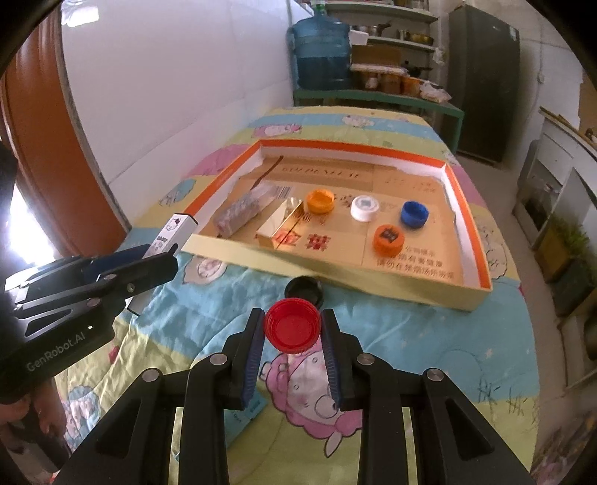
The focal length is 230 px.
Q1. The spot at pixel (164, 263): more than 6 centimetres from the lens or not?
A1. yep

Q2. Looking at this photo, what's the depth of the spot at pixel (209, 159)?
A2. 38.9 centimetres

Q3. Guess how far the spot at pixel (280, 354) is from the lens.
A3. 15.1 centimetres

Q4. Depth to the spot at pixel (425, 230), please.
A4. 21.4 centimetres

